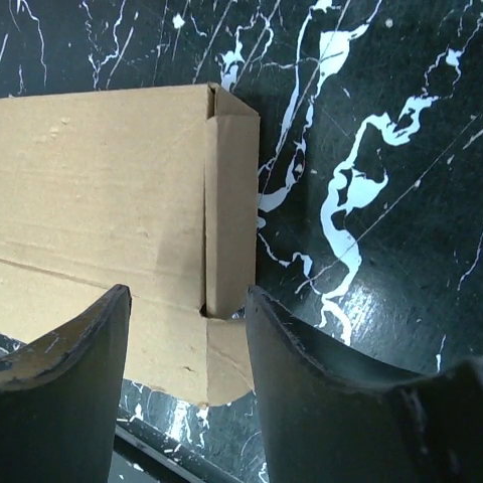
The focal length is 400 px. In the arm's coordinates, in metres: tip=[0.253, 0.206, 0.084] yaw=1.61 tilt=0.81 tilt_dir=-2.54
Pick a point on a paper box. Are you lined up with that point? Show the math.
Paper box: pixel (83, 193)
Where the gripper would land, going straight down: (207, 286)
Offset right in the image ≈ -0.064 m
Offset up in the image ≈ 0.036 m
Image right, in the arm's axes = (cos(yaw), sin(yaw)) = (cos(1.61), sin(1.61)) = (-0.039, 0.999)
Image up, in the arm's axes = (-sin(yaw), cos(yaw)) = (-0.999, -0.039)
Move = offset right * image right + offset up * image up = -0.064 * (-0.039, 0.999) + 0.036 * (-0.999, -0.039) = (-0.033, -0.065) m
New position = tip + move = (0.253, 0.206) + (-0.033, -0.065) = (0.220, 0.141) m
Length of the move = sqrt((-0.033)^2 + (-0.065)^2) = 0.073 m
Lined up (within 0.02 m)? 0.073 >= 0.02, so no
